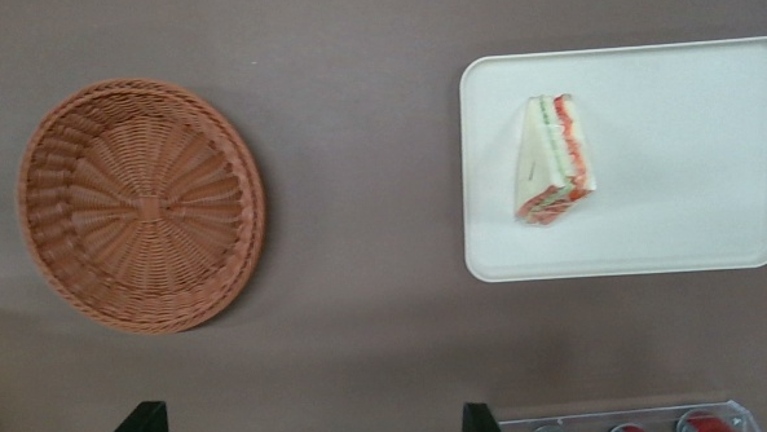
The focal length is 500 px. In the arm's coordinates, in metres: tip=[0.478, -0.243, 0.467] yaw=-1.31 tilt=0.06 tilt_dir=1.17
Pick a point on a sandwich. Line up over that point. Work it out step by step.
Sandwich: pixel (552, 158)
Spot straight below the gripper: (363, 244)
Offset right in the image ≈ 0.200 m
Offset up in the image ≈ 0.098 m
Image right, in the arm's axes = (cos(yaw), sin(yaw)) = (cos(-1.31), sin(-1.31)) = (0.258, -0.966)
Image up, in the arm's axes = (-sin(yaw), cos(yaw)) = (0.966, 0.258)
Move = offset right * image right + offset up * image up = 0.200 * (0.258, -0.966) + 0.098 * (0.966, 0.258) = (0.146, -0.168) m
Target = tip + move = (0.478, -0.243) + (0.146, -0.168) = (0.624, -0.411) m
Length of the move = sqrt(0.146^2 + (-0.168)^2) = 0.223 m
Lined up already (within 0.02 m)? 0.223 >= 0.02, so no
